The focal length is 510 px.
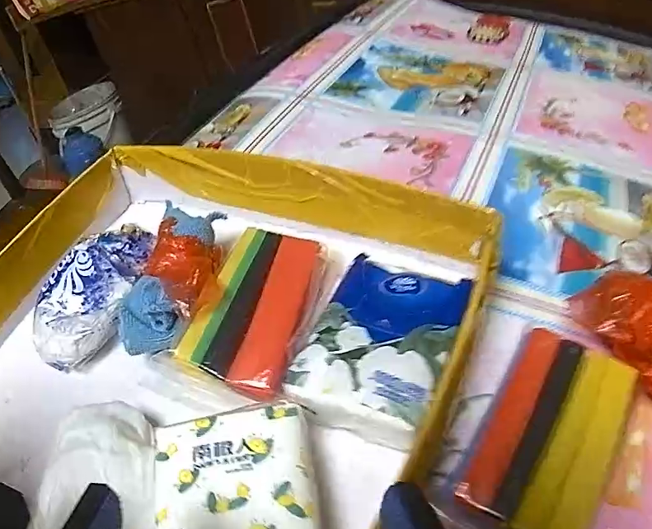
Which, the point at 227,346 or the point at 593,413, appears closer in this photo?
the point at 593,413

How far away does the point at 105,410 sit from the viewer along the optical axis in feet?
0.58

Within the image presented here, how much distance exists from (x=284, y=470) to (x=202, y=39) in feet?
4.75

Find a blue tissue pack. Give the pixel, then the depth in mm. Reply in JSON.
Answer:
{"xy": [384, 325], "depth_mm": 186}

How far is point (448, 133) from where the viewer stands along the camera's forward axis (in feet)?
1.09

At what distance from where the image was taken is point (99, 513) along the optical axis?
0.09m

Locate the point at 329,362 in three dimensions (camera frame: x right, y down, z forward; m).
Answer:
(0.001, 0.035, 0.178)

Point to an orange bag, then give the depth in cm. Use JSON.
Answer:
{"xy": [648, 333], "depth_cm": 16.6}

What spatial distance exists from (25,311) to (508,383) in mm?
246

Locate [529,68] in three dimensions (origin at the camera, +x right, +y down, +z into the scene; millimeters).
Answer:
(184, -181, 410)

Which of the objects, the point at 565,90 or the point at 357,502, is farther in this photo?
the point at 565,90

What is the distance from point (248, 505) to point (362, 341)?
0.231ft

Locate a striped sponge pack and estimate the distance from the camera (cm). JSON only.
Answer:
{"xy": [252, 316], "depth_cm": 20.7}

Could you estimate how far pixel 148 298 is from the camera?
212 mm

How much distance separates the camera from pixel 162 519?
140mm

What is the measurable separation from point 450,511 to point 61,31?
2.06 m

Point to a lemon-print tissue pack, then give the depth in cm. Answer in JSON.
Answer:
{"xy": [244, 514], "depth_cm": 13.9}

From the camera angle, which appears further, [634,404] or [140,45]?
[140,45]

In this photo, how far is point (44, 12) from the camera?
1.50 meters

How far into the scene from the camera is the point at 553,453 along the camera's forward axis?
0.15m

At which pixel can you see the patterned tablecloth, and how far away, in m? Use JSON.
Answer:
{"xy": [574, 110], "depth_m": 0.349}

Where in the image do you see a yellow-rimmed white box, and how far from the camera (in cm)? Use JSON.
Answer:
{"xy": [285, 176], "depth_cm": 25.1}

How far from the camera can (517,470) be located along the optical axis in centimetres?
15.1
